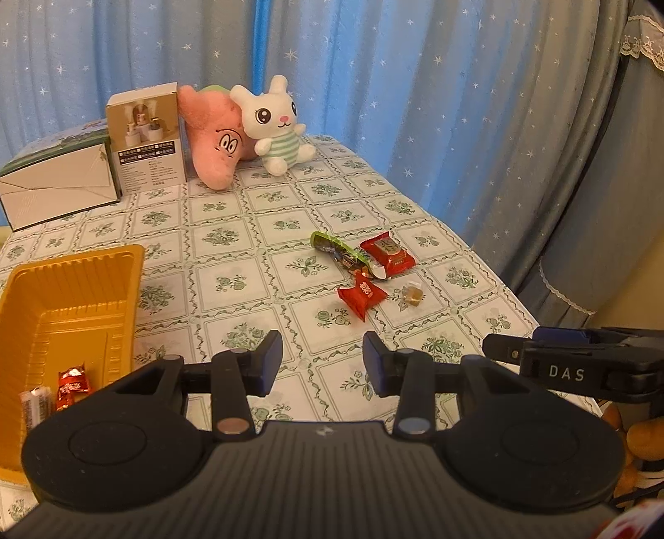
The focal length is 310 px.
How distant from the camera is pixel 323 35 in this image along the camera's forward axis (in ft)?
1.946

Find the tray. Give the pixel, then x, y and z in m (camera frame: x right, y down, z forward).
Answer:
[75,286], at (-0.311, 0.031, 0.294)

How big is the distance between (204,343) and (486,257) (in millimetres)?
1224

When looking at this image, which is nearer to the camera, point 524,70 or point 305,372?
point 305,372

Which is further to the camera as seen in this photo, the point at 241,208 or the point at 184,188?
the point at 184,188

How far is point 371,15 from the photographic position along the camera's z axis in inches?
23.99

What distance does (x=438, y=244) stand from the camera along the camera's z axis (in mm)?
472

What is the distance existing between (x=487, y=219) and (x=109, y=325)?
125.0cm

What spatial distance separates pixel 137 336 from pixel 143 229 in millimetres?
204

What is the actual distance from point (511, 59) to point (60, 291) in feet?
3.984

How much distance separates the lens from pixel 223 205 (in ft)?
1.618

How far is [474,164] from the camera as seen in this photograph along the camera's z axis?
0.987m

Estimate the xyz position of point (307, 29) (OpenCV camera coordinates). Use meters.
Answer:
(-0.038, -0.544, 0.575)

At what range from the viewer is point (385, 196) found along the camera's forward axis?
556 millimetres

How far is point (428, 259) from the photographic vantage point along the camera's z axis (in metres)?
0.443

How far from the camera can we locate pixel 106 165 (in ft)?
1.400

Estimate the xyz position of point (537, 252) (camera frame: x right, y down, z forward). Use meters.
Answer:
(0.938, -0.041, 1.127)

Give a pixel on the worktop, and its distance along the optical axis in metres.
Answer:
(249,232), 0.442 metres

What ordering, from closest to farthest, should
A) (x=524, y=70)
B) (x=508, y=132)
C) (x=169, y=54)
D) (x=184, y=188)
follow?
(x=184, y=188) → (x=169, y=54) → (x=524, y=70) → (x=508, y=132)
